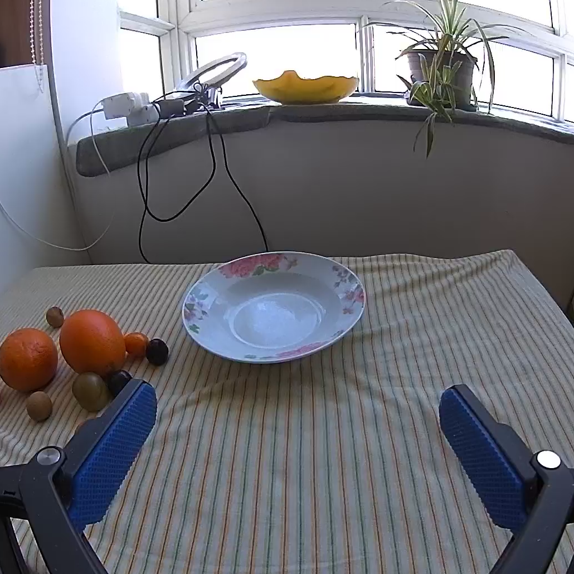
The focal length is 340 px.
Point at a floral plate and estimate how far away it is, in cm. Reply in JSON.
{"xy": [270, 306], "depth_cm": 36.1}
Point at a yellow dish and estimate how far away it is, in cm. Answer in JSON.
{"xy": [285, 90], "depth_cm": 50.2}
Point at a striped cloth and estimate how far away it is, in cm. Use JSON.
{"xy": [294, 510], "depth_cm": 18.1}
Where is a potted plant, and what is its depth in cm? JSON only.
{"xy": [443, 62], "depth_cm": 41.8}
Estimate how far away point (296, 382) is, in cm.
27.7
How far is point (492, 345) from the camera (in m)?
0.288
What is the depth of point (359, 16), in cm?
94.6
